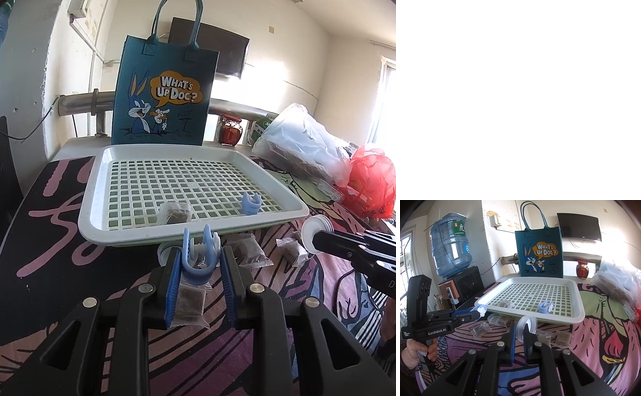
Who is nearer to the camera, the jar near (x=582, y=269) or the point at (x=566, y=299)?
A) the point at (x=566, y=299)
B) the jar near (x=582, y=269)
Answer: A
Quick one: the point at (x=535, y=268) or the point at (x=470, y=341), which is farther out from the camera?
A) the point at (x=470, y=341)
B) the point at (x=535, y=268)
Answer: B
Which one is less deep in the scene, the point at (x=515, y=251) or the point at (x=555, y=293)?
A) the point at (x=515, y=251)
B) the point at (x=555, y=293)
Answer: B
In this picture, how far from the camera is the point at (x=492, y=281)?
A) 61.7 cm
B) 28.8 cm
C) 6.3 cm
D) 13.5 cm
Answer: A
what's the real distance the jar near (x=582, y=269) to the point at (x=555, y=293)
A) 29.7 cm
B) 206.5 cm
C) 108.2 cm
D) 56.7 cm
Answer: A
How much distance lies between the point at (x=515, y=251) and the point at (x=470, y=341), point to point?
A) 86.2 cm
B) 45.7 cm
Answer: A
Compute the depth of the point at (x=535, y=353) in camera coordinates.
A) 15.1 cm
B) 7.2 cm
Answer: B
